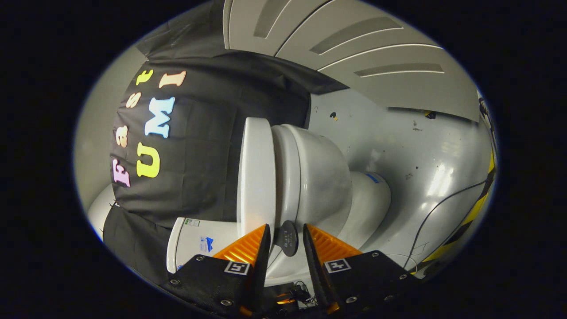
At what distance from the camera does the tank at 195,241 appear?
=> It's roughly 32.7 centimeters from the lens.
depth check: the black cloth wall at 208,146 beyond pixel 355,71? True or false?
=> true
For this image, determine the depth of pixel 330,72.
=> The camera is 27.0 centimeters from pixel 330,72.
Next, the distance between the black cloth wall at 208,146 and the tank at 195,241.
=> Around 77.4 centimeters.
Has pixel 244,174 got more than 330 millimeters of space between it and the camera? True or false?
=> false
